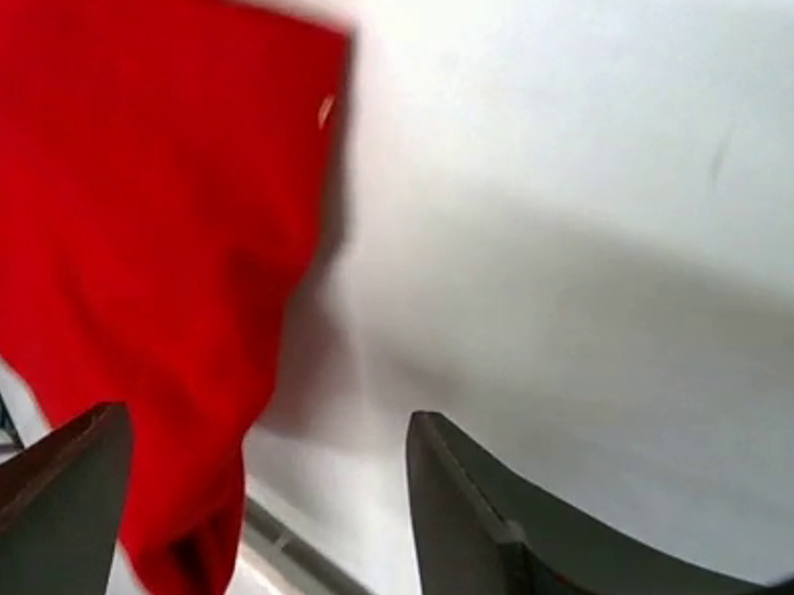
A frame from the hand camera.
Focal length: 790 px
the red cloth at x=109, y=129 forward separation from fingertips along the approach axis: 6.8 centimetres
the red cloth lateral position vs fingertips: left by 3.7 centimetres
